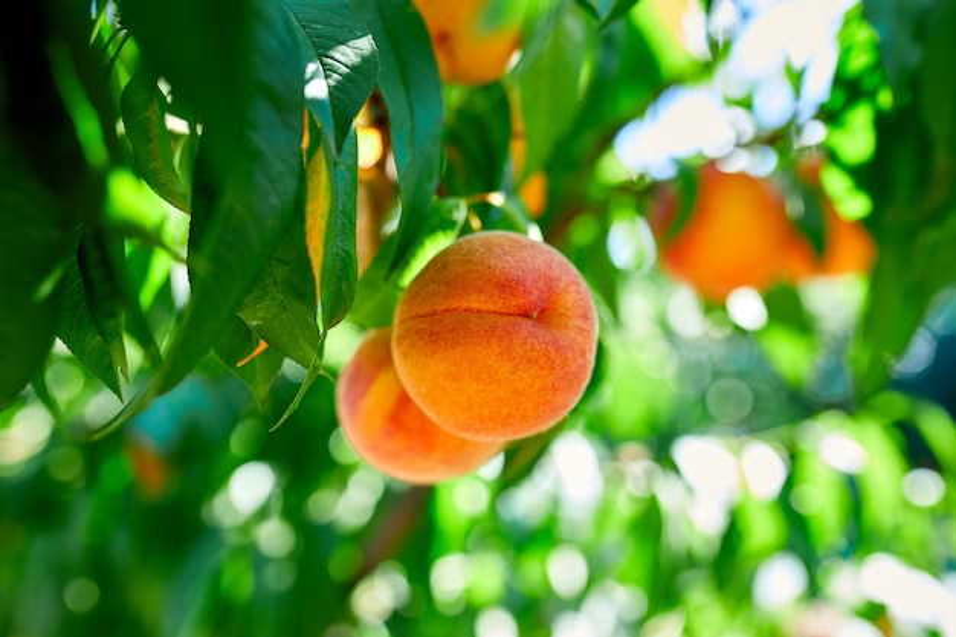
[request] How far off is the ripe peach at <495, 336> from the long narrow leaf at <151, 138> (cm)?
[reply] 15.5 centimetres
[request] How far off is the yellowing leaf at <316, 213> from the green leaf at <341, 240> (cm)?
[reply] 1.5 centimetres
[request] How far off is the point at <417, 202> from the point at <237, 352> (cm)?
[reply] 8.3 centimetres
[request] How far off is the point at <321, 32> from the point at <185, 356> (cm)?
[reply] 14.2 centimetres
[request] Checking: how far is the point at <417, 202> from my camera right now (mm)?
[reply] 549 millimetres
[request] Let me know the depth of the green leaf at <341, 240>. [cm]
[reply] 49.3 centimetres
